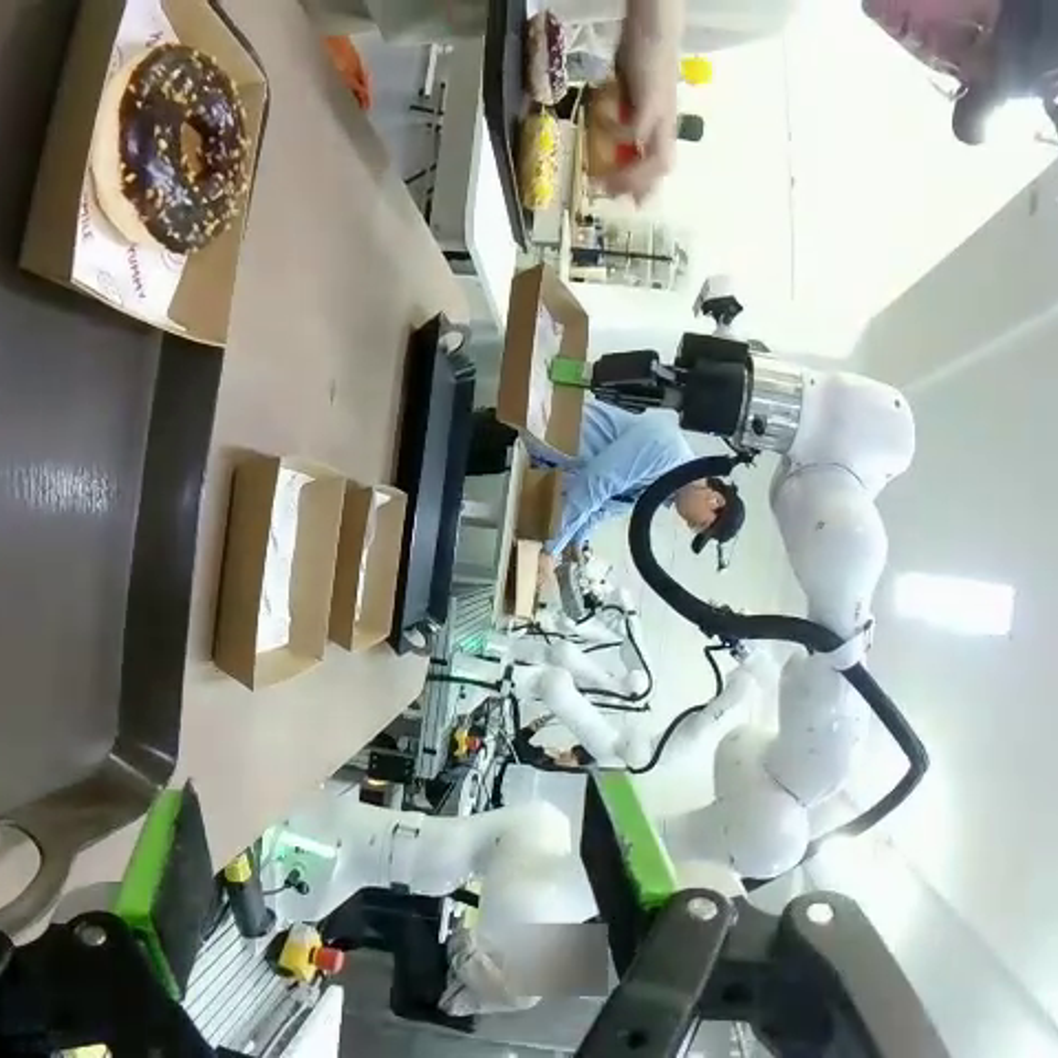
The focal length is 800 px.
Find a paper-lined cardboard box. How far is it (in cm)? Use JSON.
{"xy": [325, 527], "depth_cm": 61.2}
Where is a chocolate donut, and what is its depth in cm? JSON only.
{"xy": [173, 142], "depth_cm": 29.1}
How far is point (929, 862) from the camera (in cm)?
250.4
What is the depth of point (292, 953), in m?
1.089
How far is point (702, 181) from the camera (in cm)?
444.2
